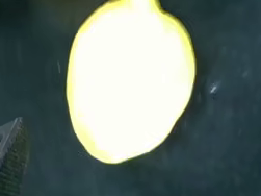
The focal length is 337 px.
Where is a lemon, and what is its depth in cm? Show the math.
Location: (130, 73)
Opposite edges: (73, 127), (184, 26)
Size in the image = √((184 − 73)² + (127 − 26)²) = 150 px
Real size ≈ 7.3 cm
Depth = focal length × real size / size in the image = 337 × 7.3 / 150 = 16.4 cm
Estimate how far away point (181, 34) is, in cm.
15.5
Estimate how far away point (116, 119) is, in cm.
16.1
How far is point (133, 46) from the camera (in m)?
0.149
